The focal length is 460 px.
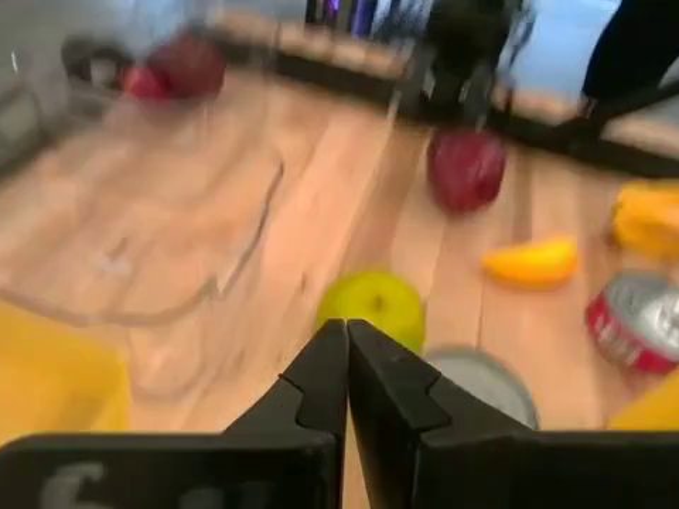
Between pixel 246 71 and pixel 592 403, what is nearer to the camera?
pixel 592 403

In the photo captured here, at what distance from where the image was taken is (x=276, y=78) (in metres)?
0.624

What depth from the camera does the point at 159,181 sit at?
442mm

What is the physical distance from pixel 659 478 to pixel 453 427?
2.4 centimetres

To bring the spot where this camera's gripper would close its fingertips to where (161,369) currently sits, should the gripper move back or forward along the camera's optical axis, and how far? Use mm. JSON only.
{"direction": "forward", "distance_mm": 198}

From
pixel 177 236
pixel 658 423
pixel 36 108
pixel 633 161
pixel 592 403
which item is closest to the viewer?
pixel 658 423

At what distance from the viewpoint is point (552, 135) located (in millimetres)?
575

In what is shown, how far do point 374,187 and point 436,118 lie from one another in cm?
16.7

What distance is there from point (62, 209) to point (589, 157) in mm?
588

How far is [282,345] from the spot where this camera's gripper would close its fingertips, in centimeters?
23.8

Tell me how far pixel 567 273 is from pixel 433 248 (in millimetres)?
119

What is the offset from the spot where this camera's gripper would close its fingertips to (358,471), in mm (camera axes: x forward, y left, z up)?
(175, -9, -115)

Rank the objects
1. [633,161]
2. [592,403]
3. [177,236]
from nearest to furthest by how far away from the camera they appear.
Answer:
[592,403], [177,236], [633,161]

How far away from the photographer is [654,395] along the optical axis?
0.298 metres

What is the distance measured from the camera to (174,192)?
434 millimetres

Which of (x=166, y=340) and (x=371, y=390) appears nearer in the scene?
(x=371, y=390)

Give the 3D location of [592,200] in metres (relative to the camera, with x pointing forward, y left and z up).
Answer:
(0.537, -0.285, 0.062)

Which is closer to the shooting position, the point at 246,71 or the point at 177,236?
the point at 177,236

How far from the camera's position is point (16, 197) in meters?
0.395

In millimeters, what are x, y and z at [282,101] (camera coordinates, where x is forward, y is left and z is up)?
(586, 74, 197)

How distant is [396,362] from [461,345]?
302 mm

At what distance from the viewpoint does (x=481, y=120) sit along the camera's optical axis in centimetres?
58.1

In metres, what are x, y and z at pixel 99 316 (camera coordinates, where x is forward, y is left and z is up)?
(0.328, 0.178, -0.046)

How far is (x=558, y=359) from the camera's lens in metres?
0.372

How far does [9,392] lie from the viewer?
27.5 centimetres

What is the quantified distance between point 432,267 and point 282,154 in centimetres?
20.9

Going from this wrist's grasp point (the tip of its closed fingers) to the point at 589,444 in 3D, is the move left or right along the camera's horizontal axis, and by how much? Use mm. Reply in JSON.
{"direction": "right", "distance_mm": 17}
